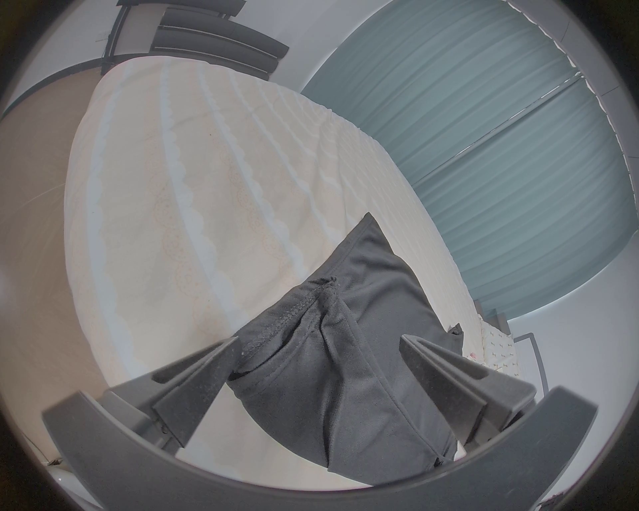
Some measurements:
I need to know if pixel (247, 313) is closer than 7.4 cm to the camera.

no

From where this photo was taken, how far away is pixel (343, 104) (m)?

1.450 m

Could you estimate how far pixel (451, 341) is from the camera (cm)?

36.8 cm

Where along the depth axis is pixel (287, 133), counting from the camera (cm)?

28.8 cm

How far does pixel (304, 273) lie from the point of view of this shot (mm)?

171 mm

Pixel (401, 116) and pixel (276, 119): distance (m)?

1.565 m

